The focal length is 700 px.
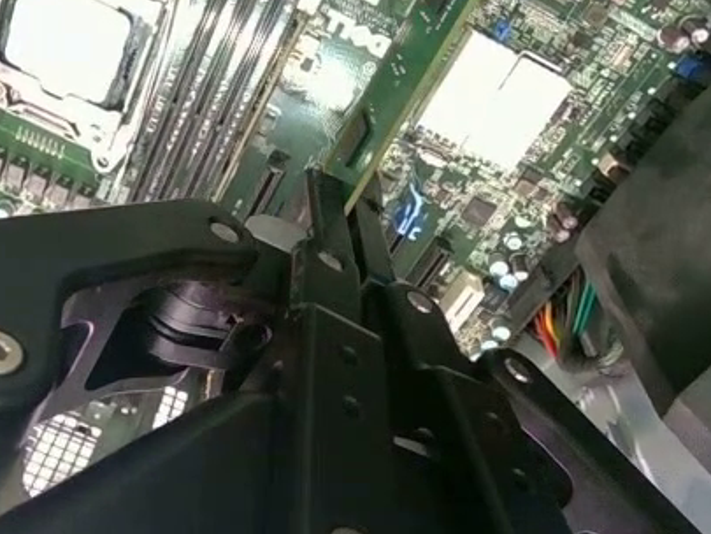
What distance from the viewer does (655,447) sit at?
0.788 feet

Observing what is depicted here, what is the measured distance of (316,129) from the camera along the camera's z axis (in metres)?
0.286

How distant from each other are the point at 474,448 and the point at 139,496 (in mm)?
42

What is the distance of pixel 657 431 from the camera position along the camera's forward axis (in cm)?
24.2

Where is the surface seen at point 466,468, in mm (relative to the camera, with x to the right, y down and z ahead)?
(13, 25, 88)

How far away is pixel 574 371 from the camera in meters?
0.273

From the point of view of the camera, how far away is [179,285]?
108mm

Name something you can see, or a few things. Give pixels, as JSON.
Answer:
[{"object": "ram", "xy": [427, 48]}]

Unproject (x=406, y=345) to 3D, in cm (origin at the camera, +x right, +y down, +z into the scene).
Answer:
(0.8, 1.3, 11.6)

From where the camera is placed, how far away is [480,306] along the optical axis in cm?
32.8

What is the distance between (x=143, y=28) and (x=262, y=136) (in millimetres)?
63

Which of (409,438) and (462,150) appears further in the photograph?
(462,150)

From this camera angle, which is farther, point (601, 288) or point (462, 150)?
point (462, 150)

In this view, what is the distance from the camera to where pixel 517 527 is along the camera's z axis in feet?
0.255

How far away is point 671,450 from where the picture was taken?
0.765 feet

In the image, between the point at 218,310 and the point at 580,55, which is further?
the point at 580,55

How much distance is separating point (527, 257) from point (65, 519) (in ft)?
0.913
